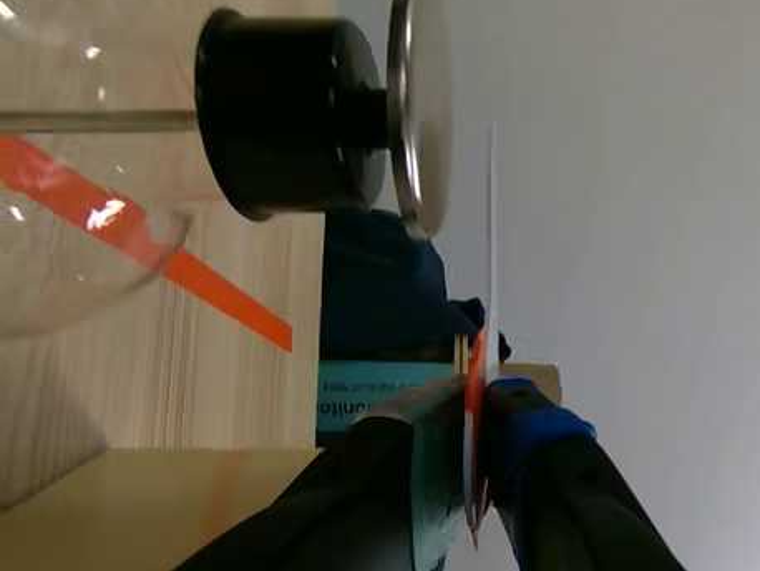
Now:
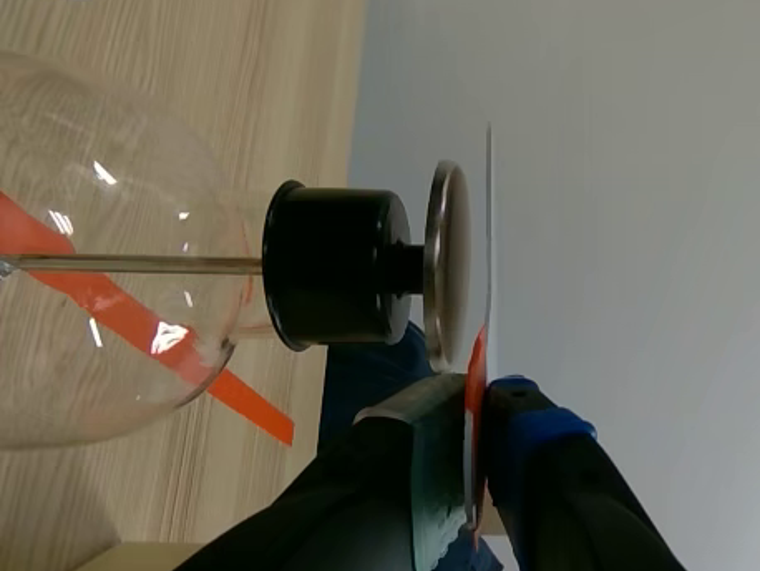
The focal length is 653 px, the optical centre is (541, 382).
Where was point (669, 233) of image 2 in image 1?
[682, 123]
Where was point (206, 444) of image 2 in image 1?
[196, 347]
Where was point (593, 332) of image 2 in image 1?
[602, 232]
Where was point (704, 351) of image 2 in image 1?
[717, 250]
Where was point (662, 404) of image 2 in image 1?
[673, 306]
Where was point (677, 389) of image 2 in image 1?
[689, 290]
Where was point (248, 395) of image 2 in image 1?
[238, 298]
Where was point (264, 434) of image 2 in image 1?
[260, 338]
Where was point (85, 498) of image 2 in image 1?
[66, 403]
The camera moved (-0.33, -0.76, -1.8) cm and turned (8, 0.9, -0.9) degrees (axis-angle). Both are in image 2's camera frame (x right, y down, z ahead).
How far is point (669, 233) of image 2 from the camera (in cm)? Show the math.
Match in image 1: (682, 123)
Lens distortion: small
Corrected for the turn = (682, 123) rotated by (-8, -0.9, 0.9) degrees = (669, 226)
Disparity in y = 226 - 233 = -7 px, too small to triangulate
Depth by eye ~ 101.9 cm
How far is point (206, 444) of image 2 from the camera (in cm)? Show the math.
Match in image 1: (196, 347)
Lens distortion: small
Corrected for the turn = (196, 347) rotated by (-8, -0.9, 0.9) degrees = (182, 433)
Disparity in x = 182 - 206 = -24 px
Pixels from centre = 182 - 541 = -359 px
Depth = (focal length * move right - pixels from centre * move ahead) / disparity = (653 * (-0.33) - (-359) * (-1.8)) / (-24) = (-215.49 - 646.2) / (-24) = -861.69 / (-24) = 35.9 cm
